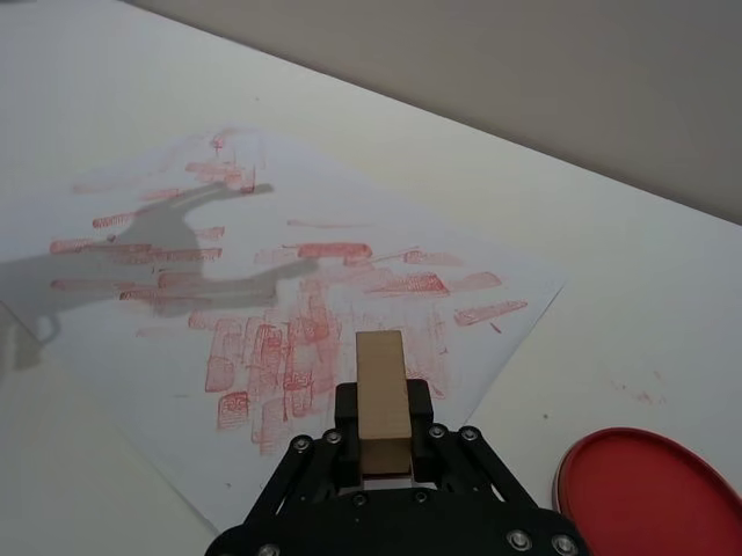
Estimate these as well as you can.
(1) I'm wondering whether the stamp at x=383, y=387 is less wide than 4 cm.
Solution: Yes
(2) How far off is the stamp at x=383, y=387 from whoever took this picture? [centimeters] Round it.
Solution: ~16 cm
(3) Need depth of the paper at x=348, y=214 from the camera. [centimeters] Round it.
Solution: ~28 cm
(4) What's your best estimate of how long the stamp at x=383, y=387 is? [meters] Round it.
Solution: ~0.05 m
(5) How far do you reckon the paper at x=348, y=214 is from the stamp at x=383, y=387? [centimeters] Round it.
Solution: ~15 cm
